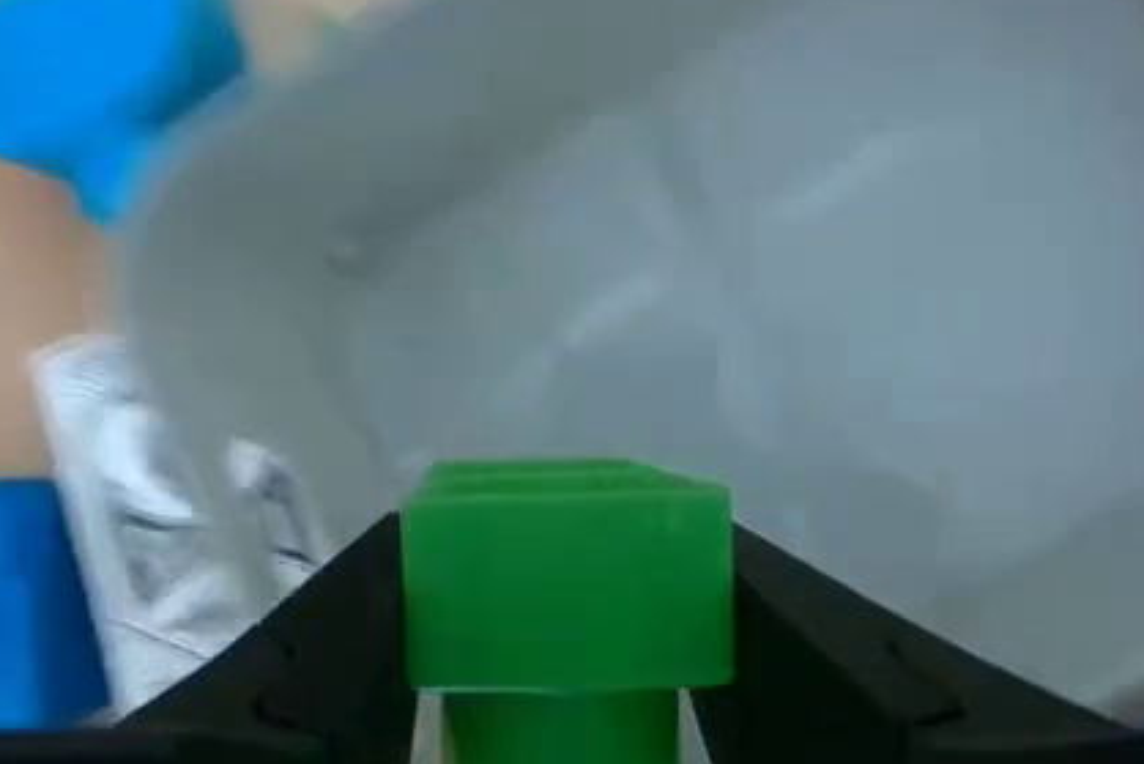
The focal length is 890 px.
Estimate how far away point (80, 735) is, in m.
0.035
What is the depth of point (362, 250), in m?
0.201
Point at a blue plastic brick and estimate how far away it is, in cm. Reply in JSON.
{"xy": [86, 47], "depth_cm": 18.8}
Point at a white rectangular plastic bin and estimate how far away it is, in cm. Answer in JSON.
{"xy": [797, 198], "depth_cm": 18.6}
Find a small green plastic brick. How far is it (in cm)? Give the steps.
Position in the image: (567, 551)
Edges: (403, 576), (729, 576)
Apparent size = 729 - 403 = 326 px
Real size ≈ 3.1 cm
Distance = focal length · real size / apparent size = 890 · 3.1 / 326 = 8.5 cm
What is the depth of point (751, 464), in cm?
18.7
